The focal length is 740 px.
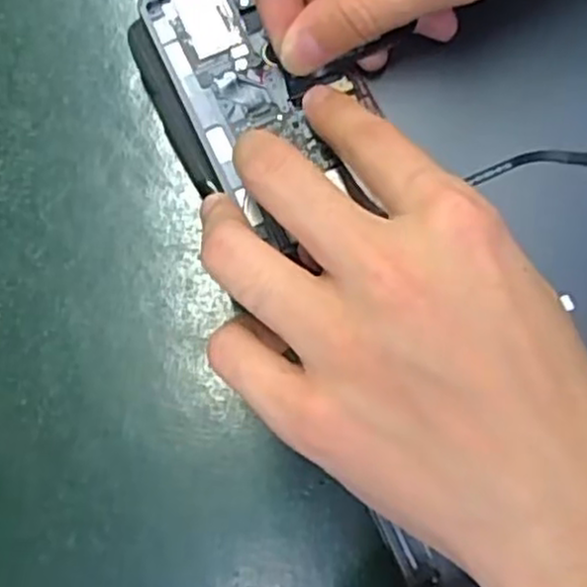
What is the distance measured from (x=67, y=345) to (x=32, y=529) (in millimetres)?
66

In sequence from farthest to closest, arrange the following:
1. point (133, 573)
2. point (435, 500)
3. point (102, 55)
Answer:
point (102, 55), point (133, 573), point (435, 500)

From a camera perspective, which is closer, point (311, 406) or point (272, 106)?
point (311, 406)

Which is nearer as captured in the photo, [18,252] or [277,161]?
[277,161]

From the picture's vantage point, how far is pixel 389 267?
189mm

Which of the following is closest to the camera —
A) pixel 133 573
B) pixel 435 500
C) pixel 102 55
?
pixel 435 500

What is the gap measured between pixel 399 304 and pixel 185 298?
0.114 metres

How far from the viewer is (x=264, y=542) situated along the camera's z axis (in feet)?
0.883

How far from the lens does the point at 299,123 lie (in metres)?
0.266

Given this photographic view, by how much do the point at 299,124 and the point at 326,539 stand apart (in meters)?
0.149

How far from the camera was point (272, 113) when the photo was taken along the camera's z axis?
0.267 m

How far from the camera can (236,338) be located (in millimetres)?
214

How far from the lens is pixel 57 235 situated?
0.930 feet

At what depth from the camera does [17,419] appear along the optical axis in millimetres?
271

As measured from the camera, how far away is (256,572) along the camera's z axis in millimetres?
267

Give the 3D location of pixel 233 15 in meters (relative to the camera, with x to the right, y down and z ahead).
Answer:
(-0.023, -0.104, 0.272)

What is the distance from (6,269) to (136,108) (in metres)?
0.082

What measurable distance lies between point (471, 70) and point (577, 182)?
0.058 m

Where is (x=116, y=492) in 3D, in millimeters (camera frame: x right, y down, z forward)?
(-65, 72, 269)

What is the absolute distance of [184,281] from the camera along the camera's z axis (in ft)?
0.921

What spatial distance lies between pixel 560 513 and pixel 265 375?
80mm

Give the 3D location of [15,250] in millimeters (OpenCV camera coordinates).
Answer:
(-108, -17, 281)
